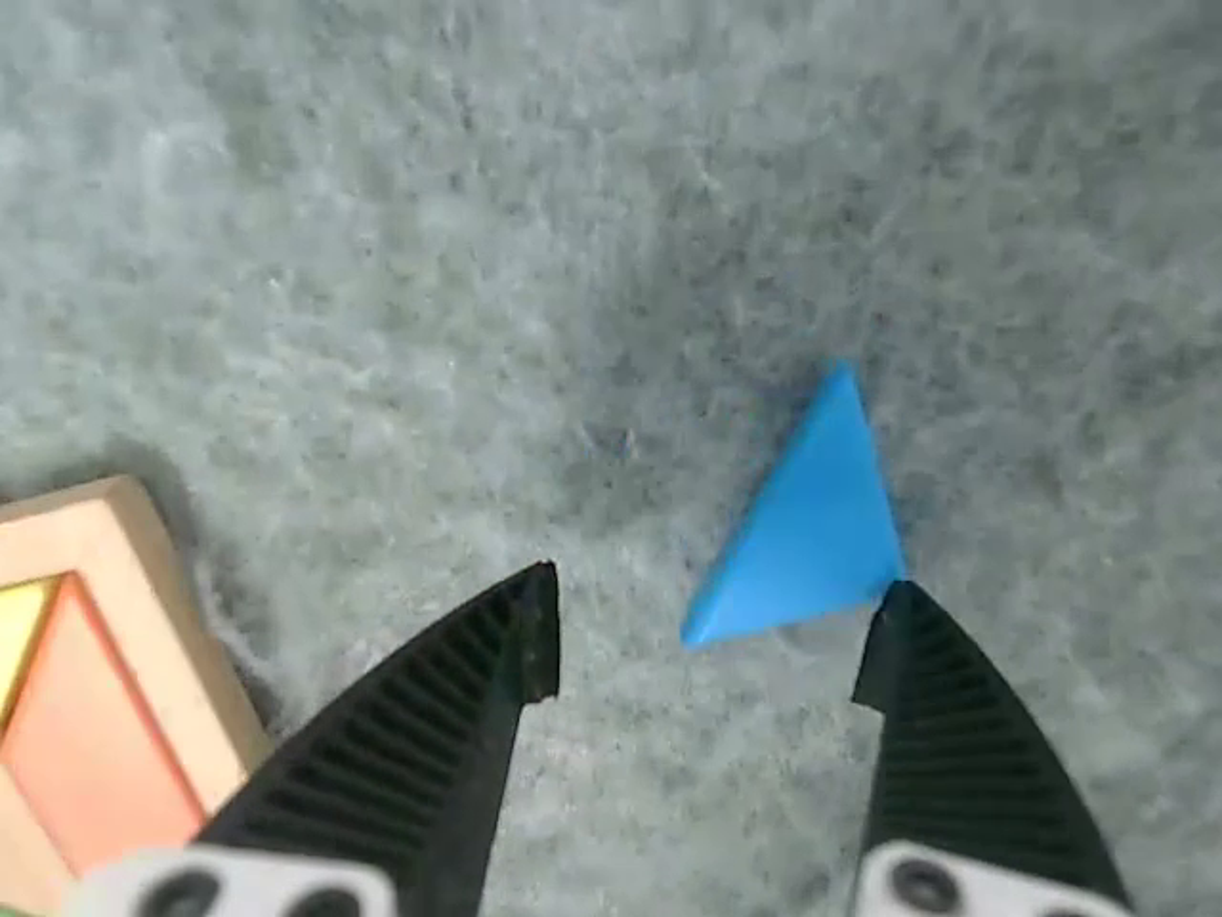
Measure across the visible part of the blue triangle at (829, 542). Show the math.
Physical span: about 2.3 cm
Edge pixels: (754, 498), (894, 580)
Span in pixels = sqrt((894 - 754)^2 + (580 - 498)^2) = 162 px
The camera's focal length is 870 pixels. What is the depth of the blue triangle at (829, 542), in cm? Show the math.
Depth = focal length * physical span / span in pixels = 870 * 2.3 / 162 = 12.4 cm
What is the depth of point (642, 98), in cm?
11.1
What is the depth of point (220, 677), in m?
0.137
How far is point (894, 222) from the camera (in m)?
0.115
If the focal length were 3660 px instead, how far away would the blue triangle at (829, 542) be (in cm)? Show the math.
Depth = focal length * physical span / span in pixels = 3660 * 2.3 / 162 = 52.0 cm
